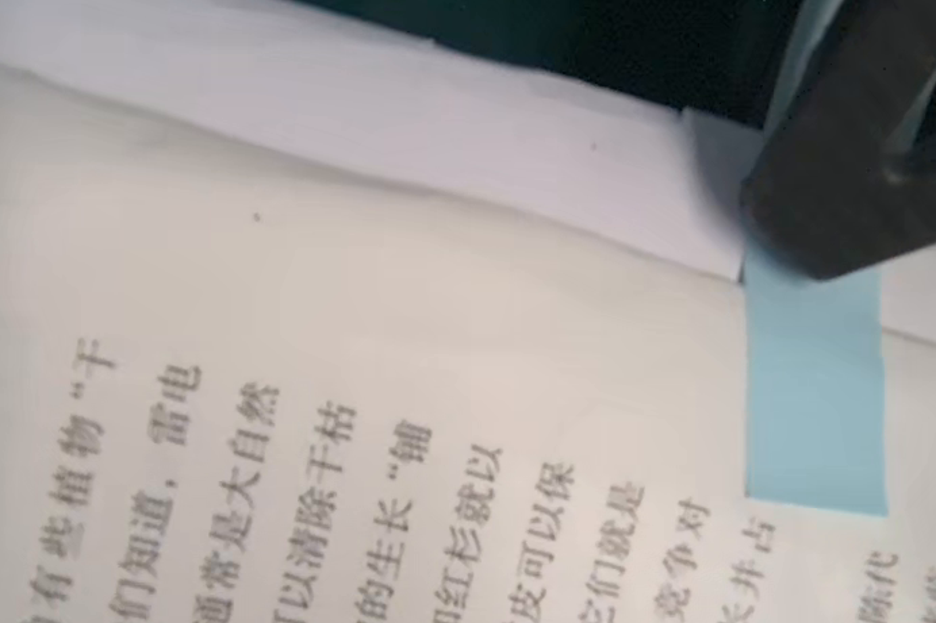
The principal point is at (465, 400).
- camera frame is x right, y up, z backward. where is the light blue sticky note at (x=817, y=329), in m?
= [0.044, 0.012, -0.111]
